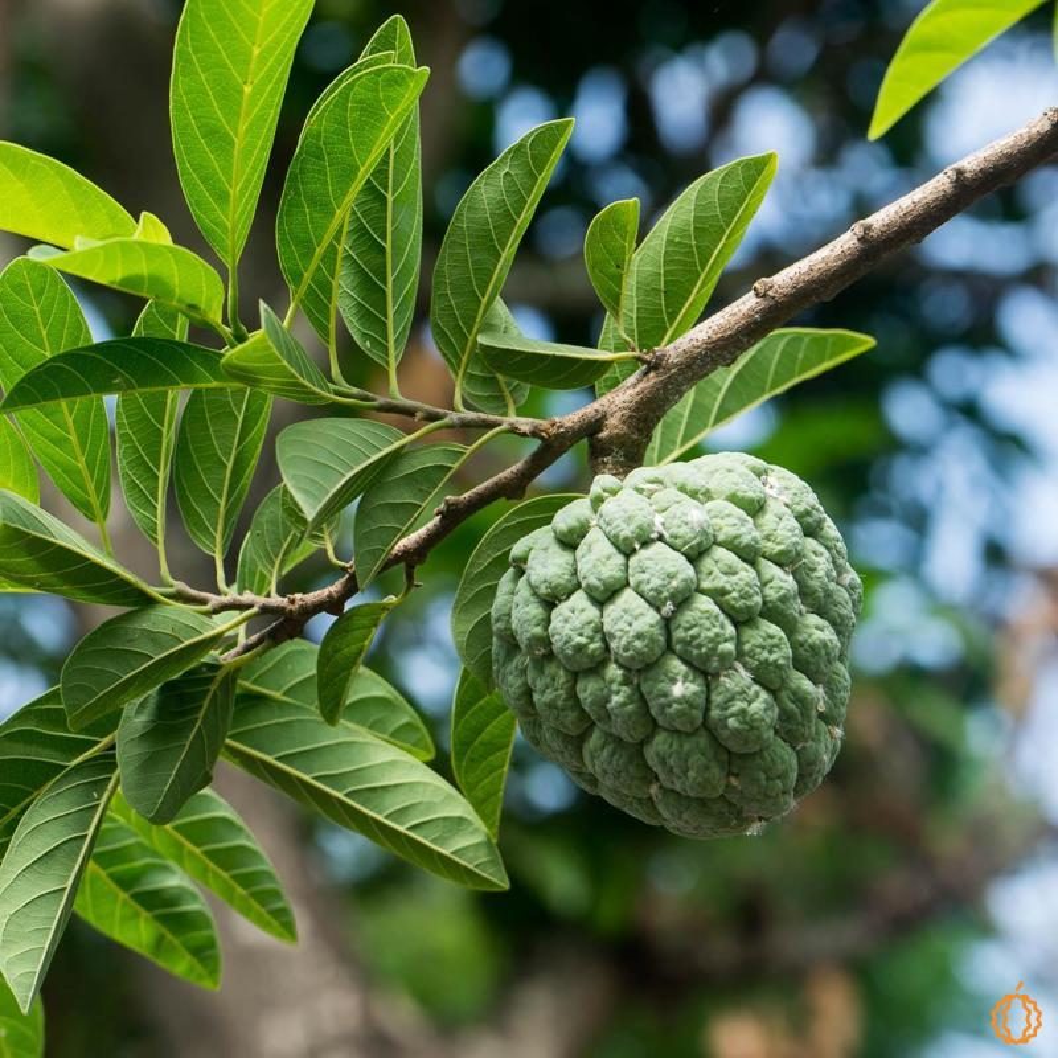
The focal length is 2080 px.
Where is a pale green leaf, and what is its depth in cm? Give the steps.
Pixel: (386, 232)
Edges: (376, 361), (402, 17)
Size in the image = √((402 - 376)² + (361 - 17)²) = 345 px
Physical size ≈ 8.2 cm
Distance = focal length × physical size / size in the image = 2080 × 8.2 / 345 = 49.4 cm
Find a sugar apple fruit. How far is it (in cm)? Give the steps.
Pixel: (683, 643)
Edges: (669, 466), (701, 836)
Size in the image = √((701 - 669)² + (836 - 466)²) = 371 px
Physical size ≈ 8.3 cm
Distance = focal length × physical size / size in the image = 2080 × 8.3 / 371 = 46.5 cm
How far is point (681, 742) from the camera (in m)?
0.45
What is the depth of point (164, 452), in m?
0.51
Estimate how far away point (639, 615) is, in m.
0.46
